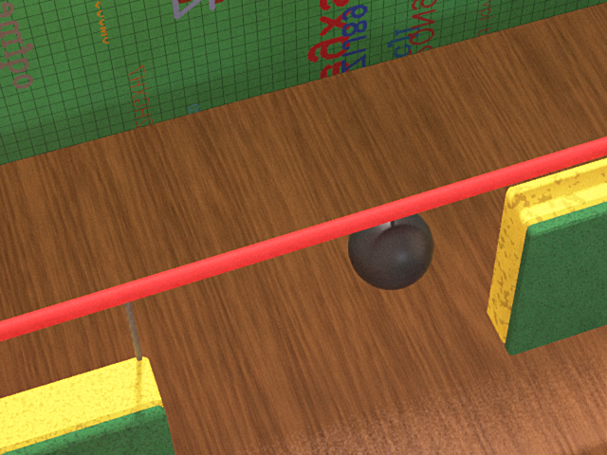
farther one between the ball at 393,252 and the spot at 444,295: The spot at 444,295
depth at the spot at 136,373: 55.3 cm
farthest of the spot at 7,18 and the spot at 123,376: The spot at 7,18
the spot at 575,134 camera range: 80.3 cm
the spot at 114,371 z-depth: 55.4 cm
